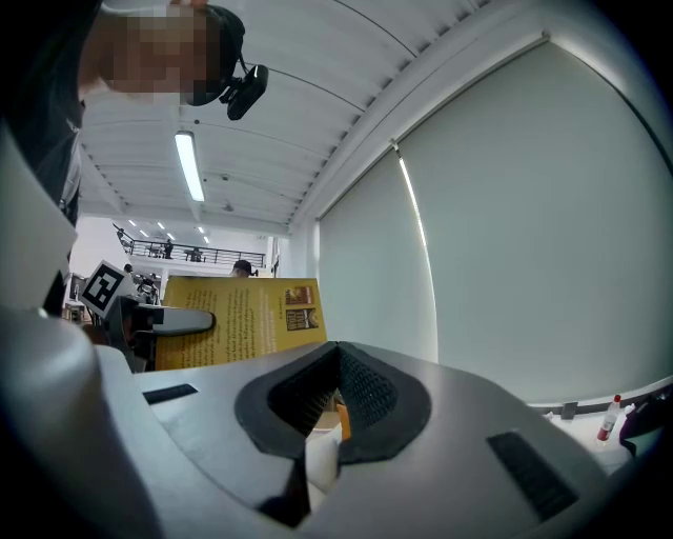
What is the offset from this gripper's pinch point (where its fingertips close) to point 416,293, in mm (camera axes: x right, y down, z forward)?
(570, 158, 942)

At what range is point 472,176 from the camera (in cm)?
71.3

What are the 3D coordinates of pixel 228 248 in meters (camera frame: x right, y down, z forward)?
(-4.563, -0.603, 5.915)

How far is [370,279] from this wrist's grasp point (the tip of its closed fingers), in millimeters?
1409

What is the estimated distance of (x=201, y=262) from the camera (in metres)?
5.61

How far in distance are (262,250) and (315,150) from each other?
578.7 centimetres

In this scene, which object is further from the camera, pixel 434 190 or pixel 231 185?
pixel 231 185

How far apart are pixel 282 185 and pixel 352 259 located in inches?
62.41

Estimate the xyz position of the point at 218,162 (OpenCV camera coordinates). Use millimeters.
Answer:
(-1525, -1289, 1549)

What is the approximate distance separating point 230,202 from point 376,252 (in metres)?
2.66

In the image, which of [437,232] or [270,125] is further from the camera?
[270,125]

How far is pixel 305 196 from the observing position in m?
2.47

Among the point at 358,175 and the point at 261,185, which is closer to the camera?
the point at 358,175

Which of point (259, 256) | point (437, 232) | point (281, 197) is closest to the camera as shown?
point (437, 232)

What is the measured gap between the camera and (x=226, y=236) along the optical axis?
5.84 meters

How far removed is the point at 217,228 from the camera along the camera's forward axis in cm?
274.4

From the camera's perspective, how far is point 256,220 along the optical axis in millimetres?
3104

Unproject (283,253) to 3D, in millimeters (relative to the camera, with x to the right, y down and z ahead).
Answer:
(-1372, -259, 3914)

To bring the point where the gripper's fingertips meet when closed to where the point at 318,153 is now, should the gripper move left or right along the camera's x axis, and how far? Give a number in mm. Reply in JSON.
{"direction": "left", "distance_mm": 226}

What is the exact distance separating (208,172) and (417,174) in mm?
2527

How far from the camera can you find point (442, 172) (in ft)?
2.91

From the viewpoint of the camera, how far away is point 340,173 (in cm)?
175.8

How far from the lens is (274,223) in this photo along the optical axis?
3302mm

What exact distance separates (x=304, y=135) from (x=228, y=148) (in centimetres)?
91.5

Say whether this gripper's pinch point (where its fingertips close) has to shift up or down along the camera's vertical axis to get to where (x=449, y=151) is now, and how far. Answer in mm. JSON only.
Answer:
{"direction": "up", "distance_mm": 824}

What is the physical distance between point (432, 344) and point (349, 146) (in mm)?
1900

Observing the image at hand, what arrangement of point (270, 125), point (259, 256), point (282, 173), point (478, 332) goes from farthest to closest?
point (259, 256)
point (282, 173)
point (270, 125)
point (478, 332)
